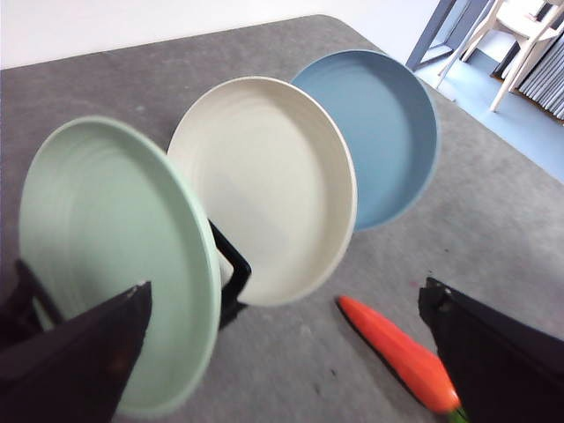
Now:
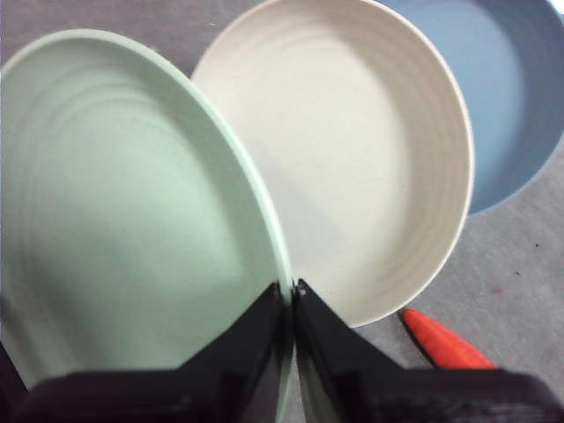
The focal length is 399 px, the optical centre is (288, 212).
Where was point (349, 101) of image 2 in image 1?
[284, 145]
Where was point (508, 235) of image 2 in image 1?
[424, 243]
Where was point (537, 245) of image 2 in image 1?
[446, 250]
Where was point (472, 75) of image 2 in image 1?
[378, 124]
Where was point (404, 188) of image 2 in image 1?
[321, 200]
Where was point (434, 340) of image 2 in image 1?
[360, 317]
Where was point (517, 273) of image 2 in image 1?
[430, 271]
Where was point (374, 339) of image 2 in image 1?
[317, 320]
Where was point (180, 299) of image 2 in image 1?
[173, 268]
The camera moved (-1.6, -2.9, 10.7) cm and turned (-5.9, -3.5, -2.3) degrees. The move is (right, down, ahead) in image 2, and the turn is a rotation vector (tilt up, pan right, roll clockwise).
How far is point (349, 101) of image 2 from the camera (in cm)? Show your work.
Same point in image 1: (284, 145)
Lens distortion: small
With the camera's turn undone = (284, 145) rotated by (5.9, 3.5, 2.3) degrees = (312, 102)
Disparity in x = 312 - 349 = -37 px
Pixels from centre = 312 - 288 = 24 px
Depth = (focal length * move right - pixels from centre * move ahead) / disparity = (399 * (-1.6) - 24 * 10.7) / (-37) = (-638.4 - 256.8) / (-37) = -895.2 / (-37) = 24.2 cm
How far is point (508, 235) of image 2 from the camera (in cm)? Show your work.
Same point in image 1: (424, 243)
Lens distortion: small
With the camera's turn undone = (424, 243) rotated by (5.9, 3.5, 2.3) degrees = (451, 208)
Disparity in x = 451 - 508 = -57 px
Pixels from centre = 451 - 288 = 163 px
Depth = (focal length * move right - pixels from centre * move ahead) / disparity = (399 * (-1.6) - 163 * 10.7) / (-57) = (-638.4 - 1744.1) / (-57) = -2382.5 / (-57) = 41.8 cm
